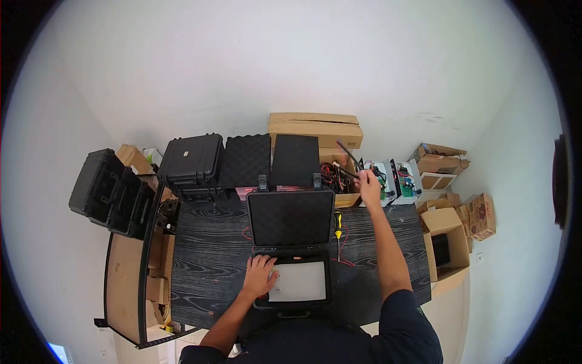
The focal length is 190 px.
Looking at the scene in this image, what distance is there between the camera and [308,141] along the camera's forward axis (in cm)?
77.9

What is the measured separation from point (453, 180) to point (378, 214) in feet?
5.946

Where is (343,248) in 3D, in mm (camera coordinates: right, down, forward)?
(249, 276, 708)

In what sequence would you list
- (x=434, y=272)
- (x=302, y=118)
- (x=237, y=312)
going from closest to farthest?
(x=237, y=312)
(x=434, y=272)
(x=302, y=118)

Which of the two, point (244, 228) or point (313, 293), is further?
point (244, 228)

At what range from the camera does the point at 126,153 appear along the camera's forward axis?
1023mm

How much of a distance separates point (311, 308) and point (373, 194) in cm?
44.1

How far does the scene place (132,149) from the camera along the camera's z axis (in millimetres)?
1054

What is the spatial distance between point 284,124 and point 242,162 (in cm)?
46.3

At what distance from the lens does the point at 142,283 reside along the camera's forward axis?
0.531 meters

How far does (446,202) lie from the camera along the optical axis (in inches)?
52.46

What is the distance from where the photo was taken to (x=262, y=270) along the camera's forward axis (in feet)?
1.873

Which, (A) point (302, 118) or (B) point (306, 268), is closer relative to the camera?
(B) point (306, 268)

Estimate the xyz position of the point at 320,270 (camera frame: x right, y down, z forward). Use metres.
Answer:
(0.131, 0.317, 0.603)

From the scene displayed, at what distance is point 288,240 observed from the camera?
0.612 meters

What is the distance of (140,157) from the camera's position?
1.169 meters

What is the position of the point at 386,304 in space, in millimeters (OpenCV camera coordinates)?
(250, 298, 327)

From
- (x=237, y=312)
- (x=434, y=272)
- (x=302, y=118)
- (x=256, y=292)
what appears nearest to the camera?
(x=237, y=312)

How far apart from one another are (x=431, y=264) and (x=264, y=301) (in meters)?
0.801

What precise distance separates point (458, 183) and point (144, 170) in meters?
3.148

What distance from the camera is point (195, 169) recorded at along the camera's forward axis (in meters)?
0.641

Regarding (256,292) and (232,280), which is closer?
(256,292)

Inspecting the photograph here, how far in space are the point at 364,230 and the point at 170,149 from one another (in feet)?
3.057
